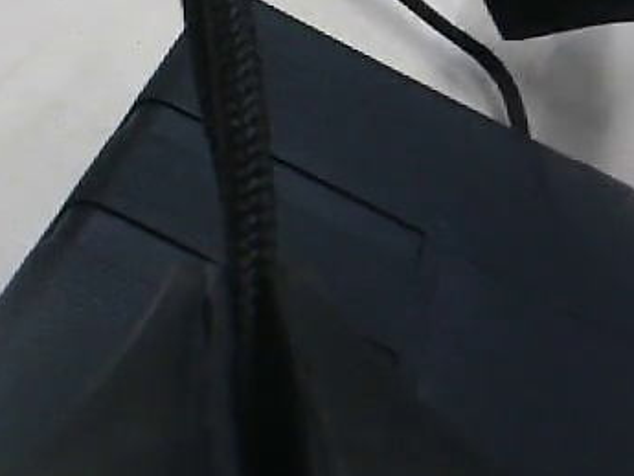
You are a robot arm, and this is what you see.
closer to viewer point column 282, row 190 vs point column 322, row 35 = Point column 282, row 190.
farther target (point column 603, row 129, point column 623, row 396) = Point column 603, row 129.
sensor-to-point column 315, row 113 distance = 9.4 inches.
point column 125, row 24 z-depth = 13.1 inches.
